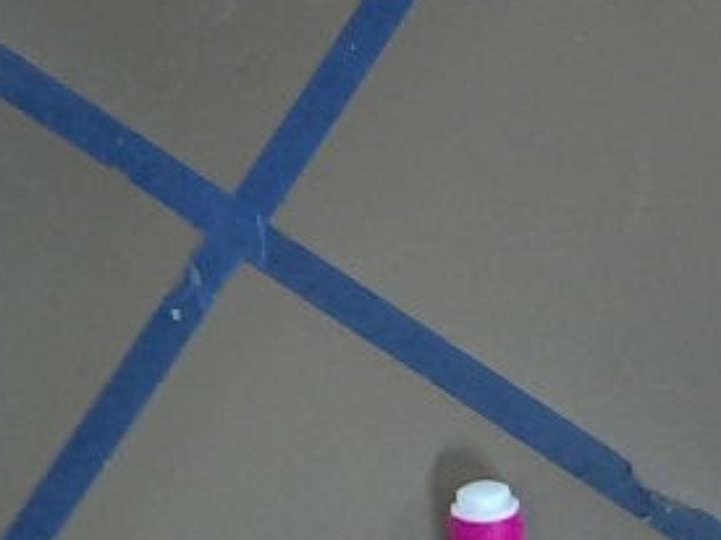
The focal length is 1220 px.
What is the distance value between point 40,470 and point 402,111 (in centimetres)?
11.3

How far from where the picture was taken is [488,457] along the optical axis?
279 mm

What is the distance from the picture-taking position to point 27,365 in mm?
263

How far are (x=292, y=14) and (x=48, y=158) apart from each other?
0.06 meters

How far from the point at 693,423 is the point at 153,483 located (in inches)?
4.84

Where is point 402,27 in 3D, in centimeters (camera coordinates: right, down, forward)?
(0.9, -5.3, 26.8)

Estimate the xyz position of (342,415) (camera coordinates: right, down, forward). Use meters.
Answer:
(-0.004, 0.033, 0.273)

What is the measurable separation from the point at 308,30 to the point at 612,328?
95mm

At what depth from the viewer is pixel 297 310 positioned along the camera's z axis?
270 mm

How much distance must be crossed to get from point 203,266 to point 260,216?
0.66 inches

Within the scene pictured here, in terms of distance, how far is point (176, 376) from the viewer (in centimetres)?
26.8

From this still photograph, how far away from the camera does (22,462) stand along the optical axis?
265 millimetres

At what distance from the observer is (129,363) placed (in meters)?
0.27

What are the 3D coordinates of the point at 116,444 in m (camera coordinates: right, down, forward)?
(-0.054, 0.039, 0.267)

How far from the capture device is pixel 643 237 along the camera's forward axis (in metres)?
0.28

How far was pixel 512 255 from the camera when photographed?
0.28m

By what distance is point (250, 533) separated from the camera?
0.895 feet

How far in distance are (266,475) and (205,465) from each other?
14mm
